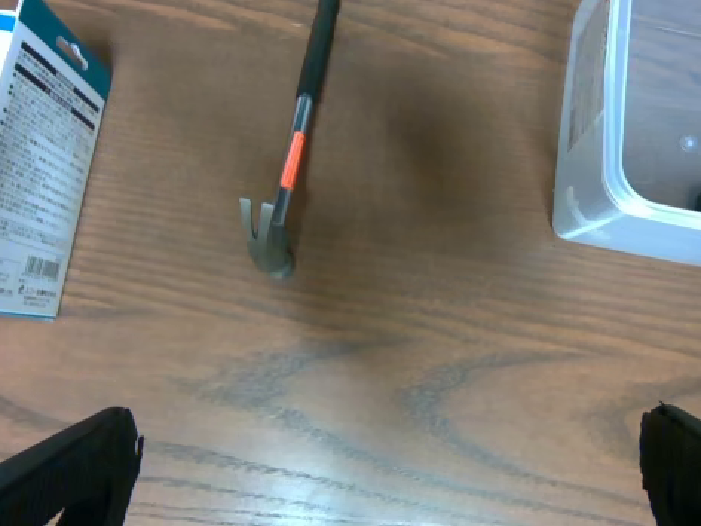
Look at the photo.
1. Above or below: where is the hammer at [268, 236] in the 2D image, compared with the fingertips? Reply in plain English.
In the 2D image, the hammer at [268, 236] is above the fingertips.
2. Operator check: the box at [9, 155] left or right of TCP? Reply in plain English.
Left, as far as I can tell.
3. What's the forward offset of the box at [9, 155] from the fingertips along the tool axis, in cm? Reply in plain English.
Roughly 14.6 cm ahead of the tips.
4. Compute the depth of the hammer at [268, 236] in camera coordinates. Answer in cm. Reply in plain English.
25.7 cm or so.
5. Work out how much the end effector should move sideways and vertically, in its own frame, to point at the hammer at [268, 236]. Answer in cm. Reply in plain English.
You'd move 7.2 cm left and 3.0 cm down.
